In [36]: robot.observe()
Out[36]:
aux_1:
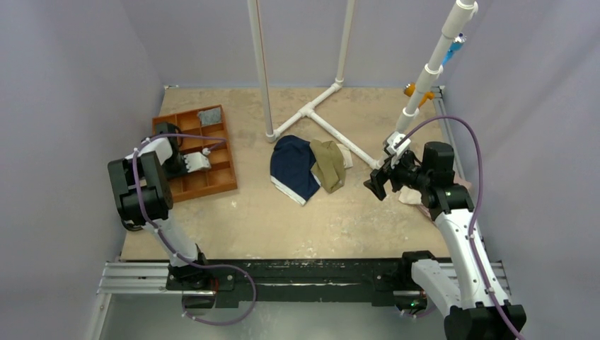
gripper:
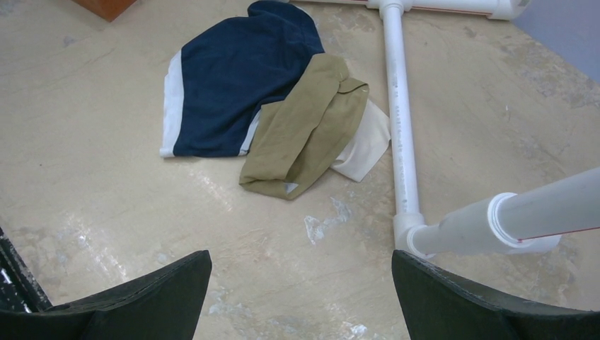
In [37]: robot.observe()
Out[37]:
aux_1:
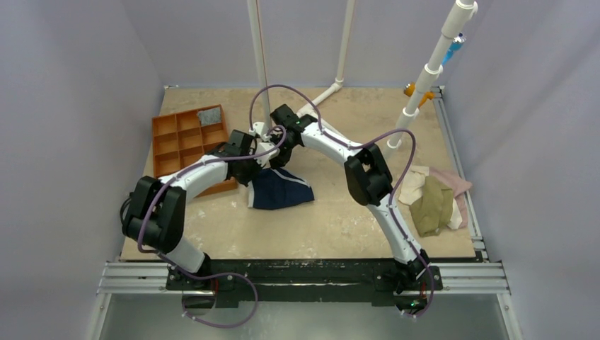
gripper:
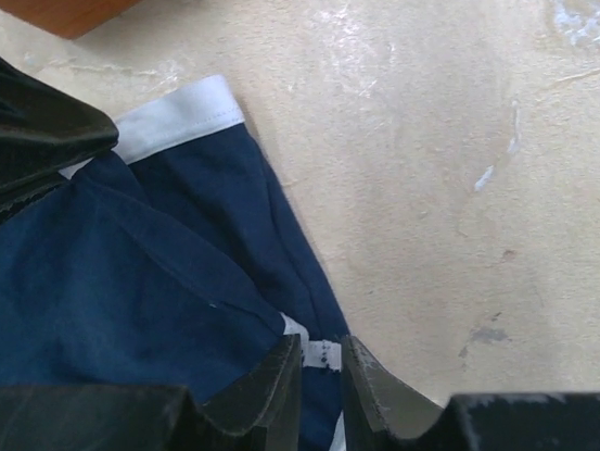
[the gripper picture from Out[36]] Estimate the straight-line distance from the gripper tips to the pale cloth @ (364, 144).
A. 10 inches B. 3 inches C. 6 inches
A
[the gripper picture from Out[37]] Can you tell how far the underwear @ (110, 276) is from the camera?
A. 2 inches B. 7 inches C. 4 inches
B
